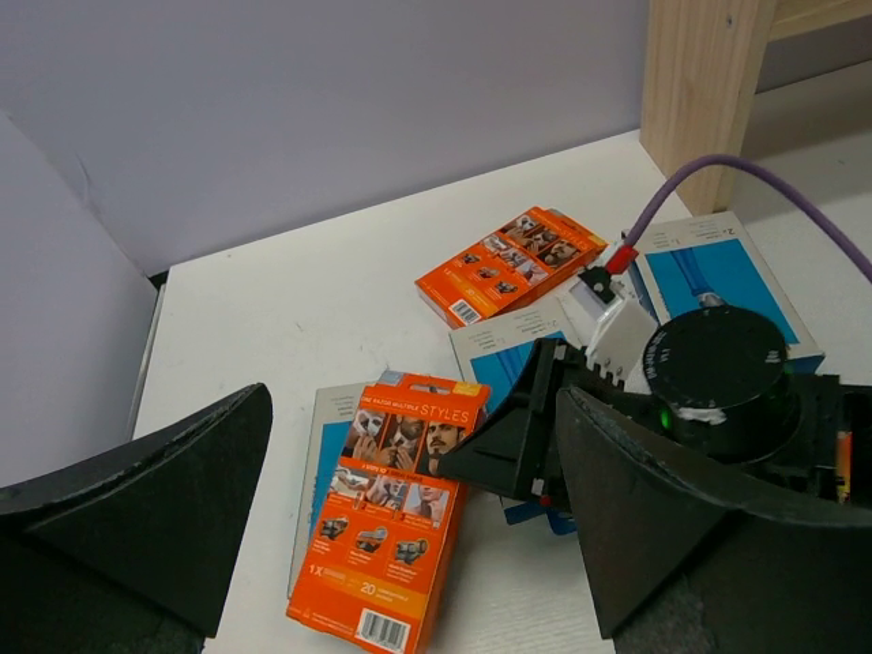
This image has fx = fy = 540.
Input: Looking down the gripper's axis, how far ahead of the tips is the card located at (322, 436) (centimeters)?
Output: 15.0 centimeters
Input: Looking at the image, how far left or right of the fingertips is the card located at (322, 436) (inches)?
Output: left 3.8 inches
